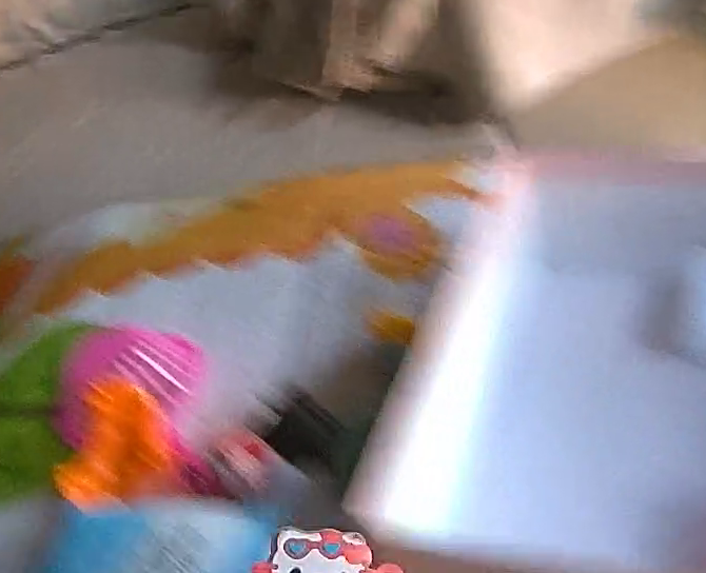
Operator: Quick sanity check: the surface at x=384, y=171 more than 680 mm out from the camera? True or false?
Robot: False
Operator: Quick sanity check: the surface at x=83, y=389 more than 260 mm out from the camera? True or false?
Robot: True
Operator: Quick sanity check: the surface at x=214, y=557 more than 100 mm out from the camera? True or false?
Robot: True
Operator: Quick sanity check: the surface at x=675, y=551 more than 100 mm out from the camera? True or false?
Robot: True
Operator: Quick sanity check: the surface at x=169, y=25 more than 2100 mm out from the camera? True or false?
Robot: False
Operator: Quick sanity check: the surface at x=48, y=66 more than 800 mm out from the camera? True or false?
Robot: True
